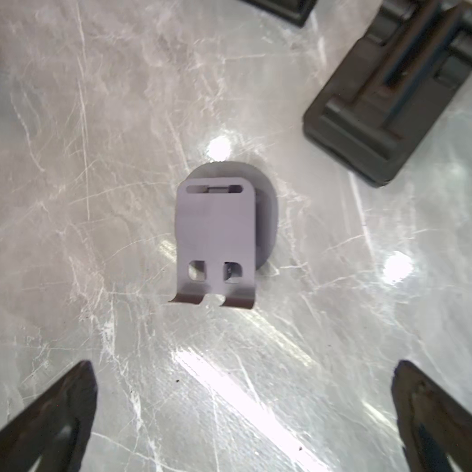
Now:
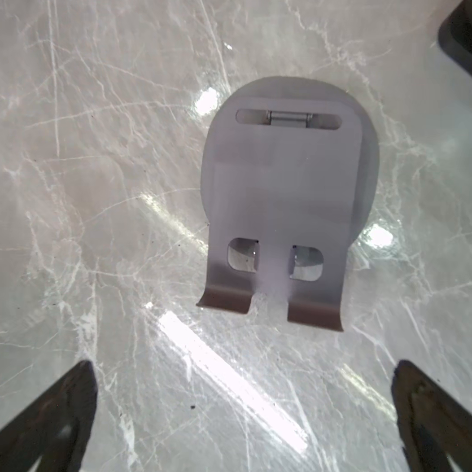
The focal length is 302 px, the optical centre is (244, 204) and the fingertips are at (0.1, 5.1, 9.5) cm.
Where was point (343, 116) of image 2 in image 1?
[244, 185]
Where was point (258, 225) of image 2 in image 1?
[203, 251]
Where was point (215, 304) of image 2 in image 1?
[180, 301]
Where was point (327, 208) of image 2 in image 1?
[241, 238]
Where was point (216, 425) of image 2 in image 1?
[193, 392]
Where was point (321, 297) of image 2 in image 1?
[243, 292]
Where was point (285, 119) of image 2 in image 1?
[217, 188]
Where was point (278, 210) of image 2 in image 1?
[214, 242]
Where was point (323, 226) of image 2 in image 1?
[240, 249]
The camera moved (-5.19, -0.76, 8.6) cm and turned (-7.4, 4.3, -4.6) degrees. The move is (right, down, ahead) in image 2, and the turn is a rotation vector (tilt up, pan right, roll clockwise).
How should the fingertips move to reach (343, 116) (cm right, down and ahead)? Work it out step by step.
In image 1: (244, 185)
Lens distortion: small
With the camera's turn undone = (244, 185) rotated by (7.4, -4.3, 4.6) degrees = (224, 144)
Disparity in x = 224 - 343 = -119 px
Pixels from centre = 224 - 244 = -20 px
Depth = (focal length × move right - pixels from centre × move ahead) / disparity = (302 × (-5.19) - (-20) × 8.6) / (-119) = (-1567.38 - (-172)) / (-119) = -1395.38 / (-119) = 11.7 cm
Right of the camera ≈ 3.9 cm
Down from the camera ≈ -3.2 cm
From the fingertips = (right, down, depth) - fingertips = (3.9, -3.2, 11.7) - (0.1, 5.1, 9.5) = (3.8, -8.3, 2.2) cm
Would the fingertips close on that exact spot? no
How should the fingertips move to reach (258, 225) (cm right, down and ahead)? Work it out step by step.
In image 1: (203, 251)
Lens distortion: small
With the camera's turn undone = (203, 251) rotated by (7.4, -4.3, 4.6) degrees = (178, 208)
Disparity in x = 178 - 258 = -80 px
Pixels from centre = 178 - 244 = -66 px
Depth = (focal length × move right - pixels from centre × move ahead) / disparity = (302 × (-5.19) - (-66) × 8.6) / (-80) = (-1567.38 - (-567.6)) / (-80) = -999.78 / (-80) = 12.5 cm
Right of the camera = (x - centre x) × depth / focal length = (258 - 244) × 12.5 / 302 = 0.6 cm
Down from the camera = (y - centre y) × depth / focal length = (225 - 204) × 12.5 / 302 = 0.9 cm
From the fingertips = (right, down, depth) - fingertips = (0.6, 0.9, 12.5) - (0.1, 5.1, 9.5) = (0.5, -4.2, 3.0) cm
Would the fingertips close on that exact spot? no
